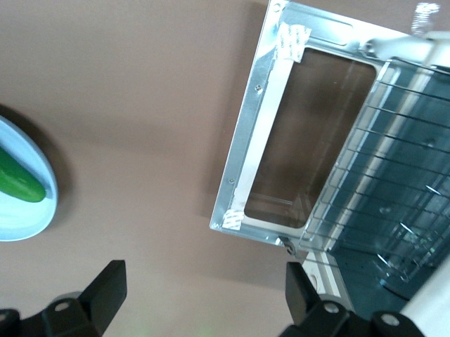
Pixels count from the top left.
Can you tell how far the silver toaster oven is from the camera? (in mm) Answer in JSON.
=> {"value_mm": 327}
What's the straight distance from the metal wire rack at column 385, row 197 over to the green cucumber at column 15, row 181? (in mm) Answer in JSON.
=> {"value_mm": 484}
